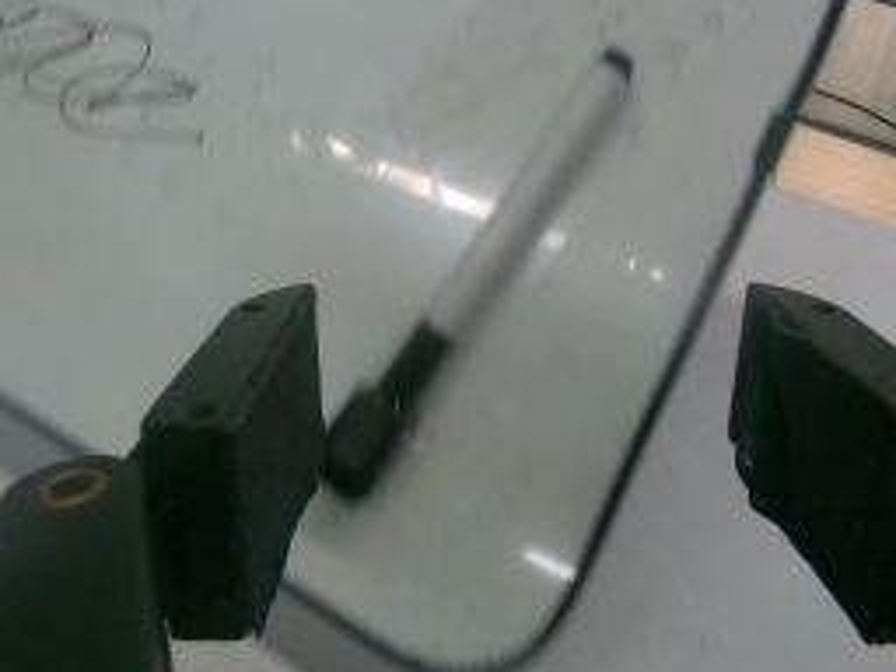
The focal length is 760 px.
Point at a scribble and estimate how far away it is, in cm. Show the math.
Position in the image: (22, 36)
Edge pixels: (32, 98), (59, 4)
Apparent size = √((59 − 32)² + (98 − 4)²) = 98 px
True size ≈ 3.0 cm
Distance = focal length × true size / apparent size = 760 × 3.0 / 98 = 23.3 cm
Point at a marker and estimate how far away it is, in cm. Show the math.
Position in the image: (376, 414)
Edge pixels: (333, 484), (620, 53)
Apparent size = √((620 − 333)² + (484 − 53)²) = 518 px
True size ≈ 12.2 cm
Distance = focal length × true size / apparent size = 760 × 12.2 / 518 = 17.9 cm
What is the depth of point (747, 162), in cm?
17.0
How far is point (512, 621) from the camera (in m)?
0.17
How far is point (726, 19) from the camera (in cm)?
17.6
